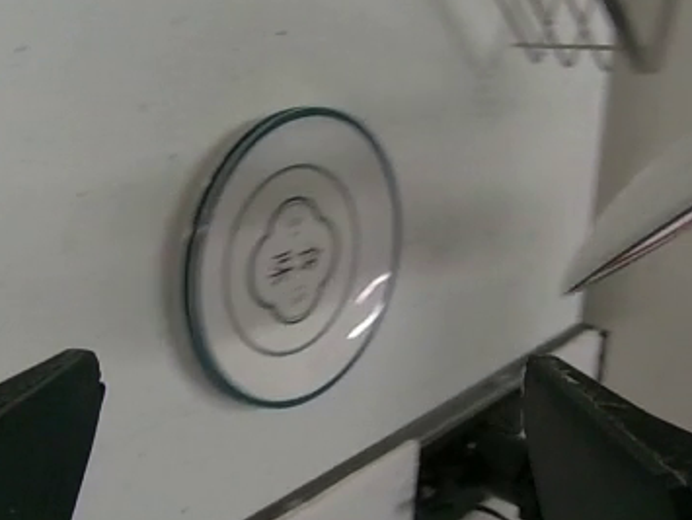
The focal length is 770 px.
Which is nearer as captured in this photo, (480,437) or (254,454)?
(254,454)

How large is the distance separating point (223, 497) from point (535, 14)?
1.566ft

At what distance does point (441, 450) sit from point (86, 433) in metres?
0.56

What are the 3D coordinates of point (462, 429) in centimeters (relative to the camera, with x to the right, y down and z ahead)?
(10.5, 15.3, 68.6)

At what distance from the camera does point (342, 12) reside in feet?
1.56

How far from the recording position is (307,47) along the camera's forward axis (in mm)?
457

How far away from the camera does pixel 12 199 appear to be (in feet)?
1.08

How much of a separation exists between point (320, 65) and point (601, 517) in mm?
399

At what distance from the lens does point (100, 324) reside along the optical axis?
0.38 m

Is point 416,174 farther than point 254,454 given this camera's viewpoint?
Yes

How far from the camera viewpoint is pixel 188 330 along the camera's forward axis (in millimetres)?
422

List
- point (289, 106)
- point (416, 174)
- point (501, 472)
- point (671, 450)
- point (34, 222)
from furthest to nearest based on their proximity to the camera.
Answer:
point (501, 472), point (416, 174), point (289, 106), point (34, 222), point (671, 450)

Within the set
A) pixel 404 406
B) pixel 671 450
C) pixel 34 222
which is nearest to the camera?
pixel 671 450

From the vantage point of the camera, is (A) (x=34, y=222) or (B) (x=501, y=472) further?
(B) (x=501, y=472)

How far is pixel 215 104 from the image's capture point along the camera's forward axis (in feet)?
1.34

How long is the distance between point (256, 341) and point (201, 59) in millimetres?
166

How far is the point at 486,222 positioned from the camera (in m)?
0.67

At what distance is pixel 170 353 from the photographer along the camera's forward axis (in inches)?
16.41

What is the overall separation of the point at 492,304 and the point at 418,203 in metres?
0.17

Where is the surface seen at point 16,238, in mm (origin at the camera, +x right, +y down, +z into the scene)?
(-145, -9, 334)

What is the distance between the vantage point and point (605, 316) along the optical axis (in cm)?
94.3

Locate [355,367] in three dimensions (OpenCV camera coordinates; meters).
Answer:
(0.007, 0.078, 0.557)
